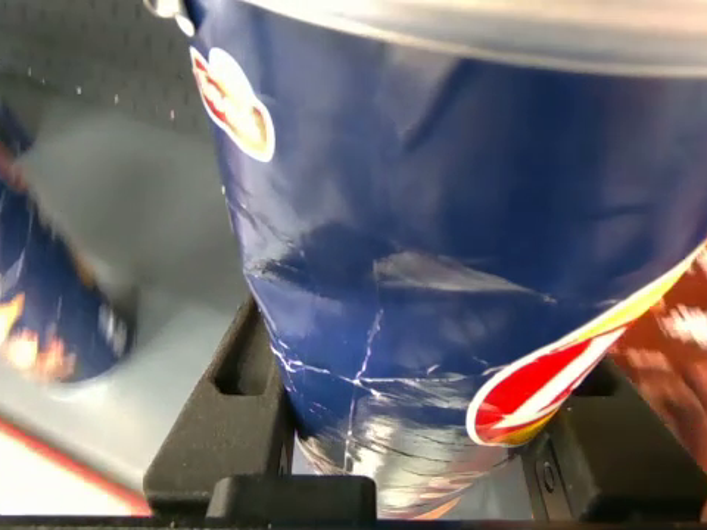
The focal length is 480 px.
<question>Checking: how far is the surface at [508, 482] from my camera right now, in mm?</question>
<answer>Close to 288 millimetres.</answer>
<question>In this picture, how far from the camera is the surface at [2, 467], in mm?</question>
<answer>Maybe 324 millimetres.</answer>
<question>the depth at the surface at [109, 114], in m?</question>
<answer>I'd say 0.524 metres.</answer>
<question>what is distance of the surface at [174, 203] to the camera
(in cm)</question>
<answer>The surface at [174, 203] sits about 44.3 centimetres away.</answer>
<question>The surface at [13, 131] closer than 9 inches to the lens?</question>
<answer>No.</answer>
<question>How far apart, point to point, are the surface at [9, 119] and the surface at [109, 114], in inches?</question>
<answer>Looks like 3.8 inches.</answer>
